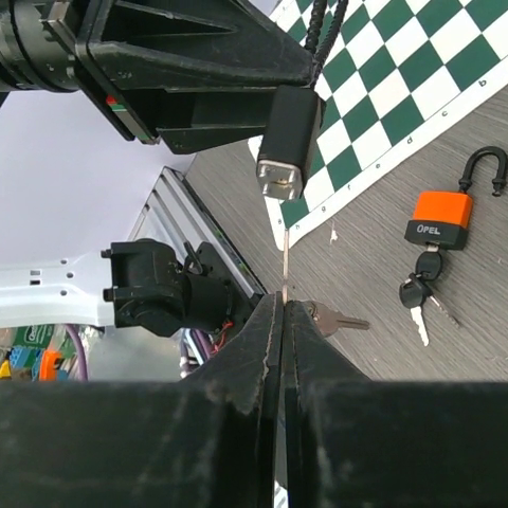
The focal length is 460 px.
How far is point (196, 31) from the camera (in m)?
0.180
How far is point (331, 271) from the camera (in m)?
0.449
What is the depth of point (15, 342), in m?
0.766
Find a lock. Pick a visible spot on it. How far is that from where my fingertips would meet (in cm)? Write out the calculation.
Where the fingertips would meet: pixel (283, 307), depth ≈ 14.9 cm
Lock: pixel (287, 138), depth ≈ 16.1 cm
Forward = object depth - fingertip depth = 16.1 - 14.9 = 1.2 cm
Right of the fingertips ≈ 0.1 cm
Down from the fingertips ≈ -5.8 cm
Distance = sqrt(forward^2 + right^2 + down^2) = sqrt(1.2^2 + 0.1^2 + (-5.8)^2) = 5.9 cm
